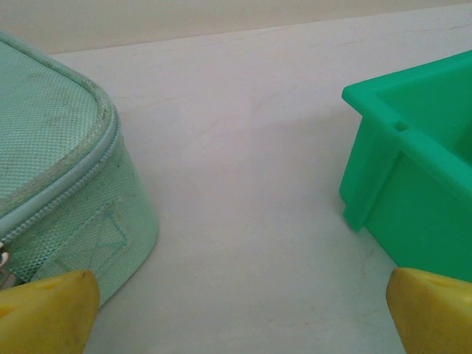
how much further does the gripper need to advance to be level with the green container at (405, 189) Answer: 5.3 centimeters
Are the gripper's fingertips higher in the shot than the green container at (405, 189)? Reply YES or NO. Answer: NO
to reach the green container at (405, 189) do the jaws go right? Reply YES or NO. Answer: YES
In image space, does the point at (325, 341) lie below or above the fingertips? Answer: below
